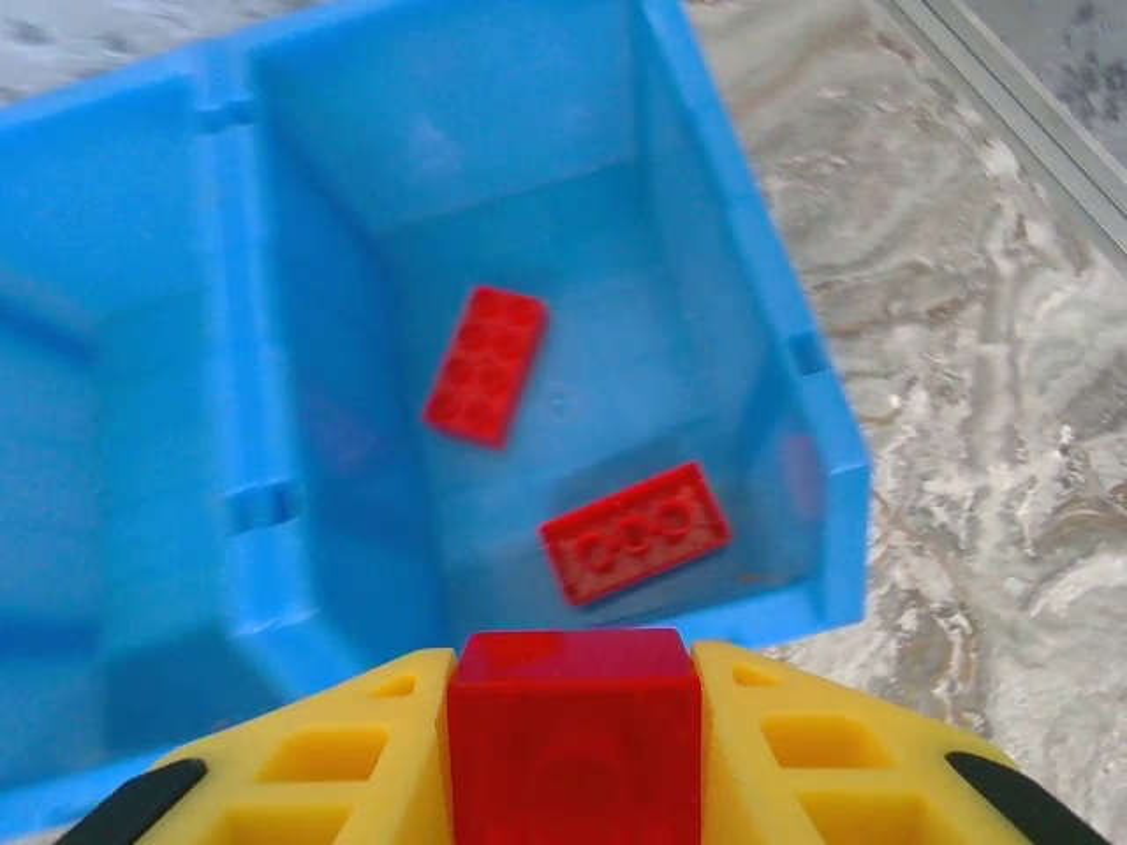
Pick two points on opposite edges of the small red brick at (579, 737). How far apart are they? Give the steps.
Actual span ≈ 2.8 cm
Opposite edges: (448, 737), (699, 737)
Span in pixels = 699 - 448 = 251 px
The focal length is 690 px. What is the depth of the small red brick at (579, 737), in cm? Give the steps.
Depth = focal length · actual span / span in pixels = 690 · 2.8 / 251 = 7.7 cm
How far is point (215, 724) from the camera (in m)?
0.274
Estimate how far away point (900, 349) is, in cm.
28.4
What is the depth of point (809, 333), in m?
0.175
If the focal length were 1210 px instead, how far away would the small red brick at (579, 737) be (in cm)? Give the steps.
Depth = focal length · actual span / span in pixels = 1210 · 2.8 / 251 = 13.5 cm
